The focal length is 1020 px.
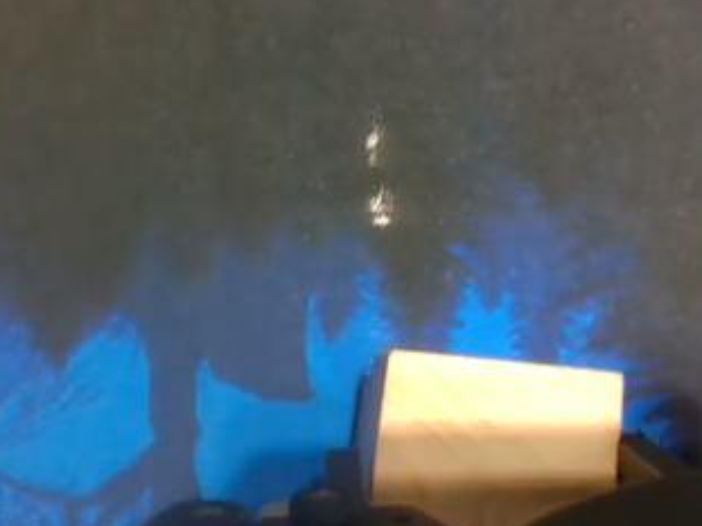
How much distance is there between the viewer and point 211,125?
309 millimetres

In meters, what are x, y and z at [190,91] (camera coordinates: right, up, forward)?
(-0.049, 0.053, 0.310)

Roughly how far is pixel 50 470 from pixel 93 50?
0.419ft

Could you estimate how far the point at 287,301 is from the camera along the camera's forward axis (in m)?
0.31

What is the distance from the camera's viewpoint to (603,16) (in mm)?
312

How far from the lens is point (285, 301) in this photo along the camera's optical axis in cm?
30.7

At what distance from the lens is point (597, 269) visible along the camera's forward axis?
1.011ft

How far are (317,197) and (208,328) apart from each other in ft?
0.17

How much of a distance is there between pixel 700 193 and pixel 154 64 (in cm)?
17.0

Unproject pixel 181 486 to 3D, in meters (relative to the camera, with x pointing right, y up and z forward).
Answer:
(-0.050, -0.066, 0.304)

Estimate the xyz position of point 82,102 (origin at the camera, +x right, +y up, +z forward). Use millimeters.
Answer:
(-83, 49, 309)

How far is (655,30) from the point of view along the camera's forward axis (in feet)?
1.02

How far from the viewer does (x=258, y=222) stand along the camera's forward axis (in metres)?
0.31

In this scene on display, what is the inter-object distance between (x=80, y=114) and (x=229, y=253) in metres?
0.06

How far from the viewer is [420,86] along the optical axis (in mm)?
310

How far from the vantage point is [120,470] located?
0.30m

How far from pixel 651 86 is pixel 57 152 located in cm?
18.1

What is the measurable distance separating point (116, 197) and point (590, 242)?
144mm
